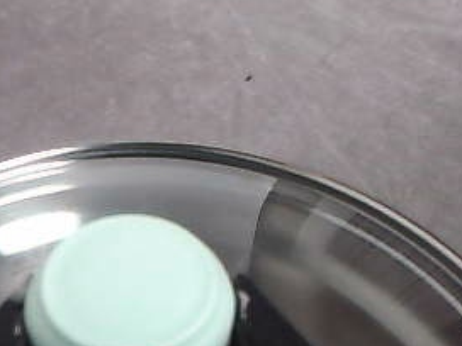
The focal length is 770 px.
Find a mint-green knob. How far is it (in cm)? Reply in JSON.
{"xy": [131, 301], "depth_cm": 10.8}
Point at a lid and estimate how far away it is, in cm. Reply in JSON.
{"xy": [393, 309], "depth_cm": 17.2}
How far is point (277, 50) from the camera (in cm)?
48.0
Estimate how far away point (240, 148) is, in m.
0.413
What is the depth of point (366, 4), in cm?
52.1
